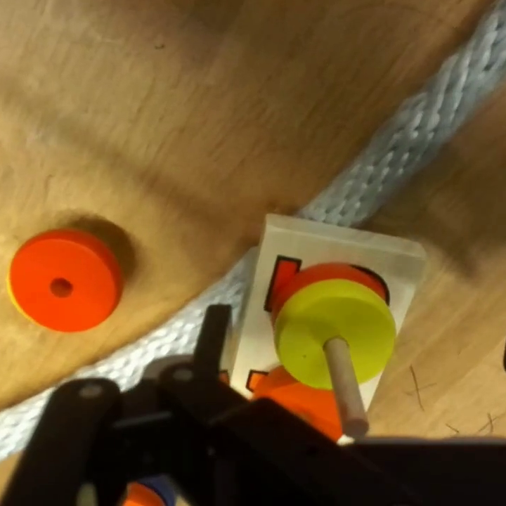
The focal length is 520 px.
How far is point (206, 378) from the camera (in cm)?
11.4
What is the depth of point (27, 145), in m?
0.172
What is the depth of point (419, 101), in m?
0.162
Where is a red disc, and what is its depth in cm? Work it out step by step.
Location: (65, 276)
Opposite edges: (19, 249), (112, 311)
Apparent size = sqrt((112 - 19)^2 + (311 - 249)^2) = 112 px
Actual size ≈ 3.6 cm
Distance = focal length * actual size / apparent size = 520 * 3.6 / 112 = 16.7 cm
